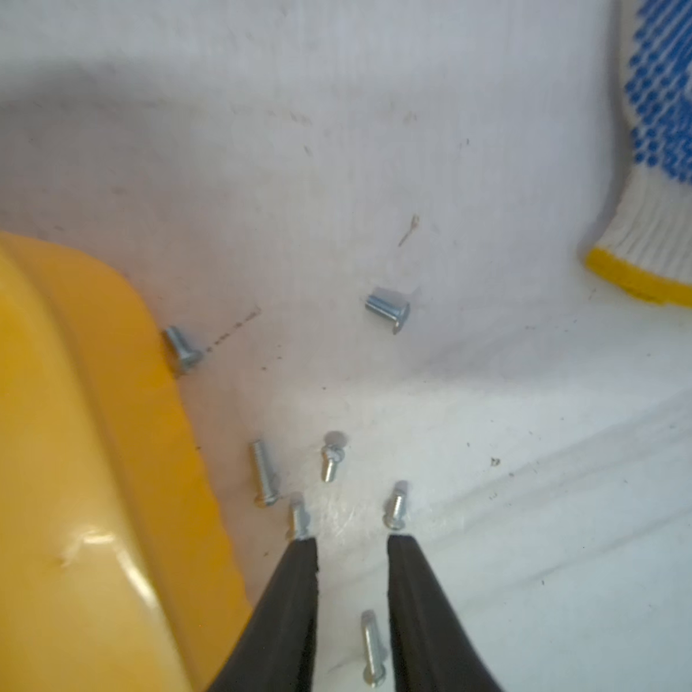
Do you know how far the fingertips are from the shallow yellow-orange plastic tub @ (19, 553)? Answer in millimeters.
approximately 158 mm
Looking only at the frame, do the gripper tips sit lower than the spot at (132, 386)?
yes
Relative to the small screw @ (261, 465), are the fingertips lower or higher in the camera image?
lower
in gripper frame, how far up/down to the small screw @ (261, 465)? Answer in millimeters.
down: 23 mm
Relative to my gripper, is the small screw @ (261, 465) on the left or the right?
left
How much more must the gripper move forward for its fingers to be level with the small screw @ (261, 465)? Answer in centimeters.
approximately 5.6 cm
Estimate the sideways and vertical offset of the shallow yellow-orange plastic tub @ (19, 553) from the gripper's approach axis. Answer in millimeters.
left: 139 mm and down: 59 mm
